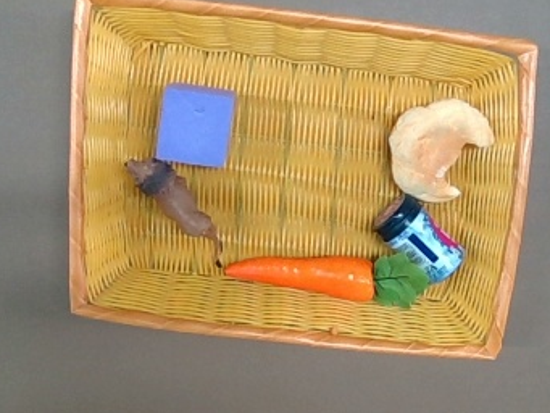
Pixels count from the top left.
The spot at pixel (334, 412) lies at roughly 625 millimetres from the camera.
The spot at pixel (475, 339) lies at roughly 557 millimetres from the camera.
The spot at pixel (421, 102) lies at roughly 579 millimetres from the camera.
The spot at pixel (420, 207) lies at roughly 565 millimetres from the camera.
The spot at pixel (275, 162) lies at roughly 589 millimetres from the camera.
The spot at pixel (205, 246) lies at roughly 601 millimetres from the camera.
